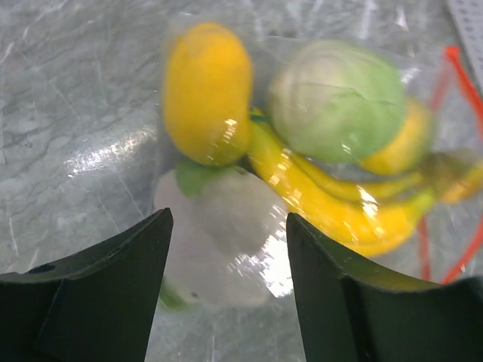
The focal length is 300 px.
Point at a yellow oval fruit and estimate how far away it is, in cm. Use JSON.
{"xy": [208, 78], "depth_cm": 18.0}
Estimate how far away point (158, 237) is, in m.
0.12
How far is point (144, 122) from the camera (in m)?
0.24
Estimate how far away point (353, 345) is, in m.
0.07
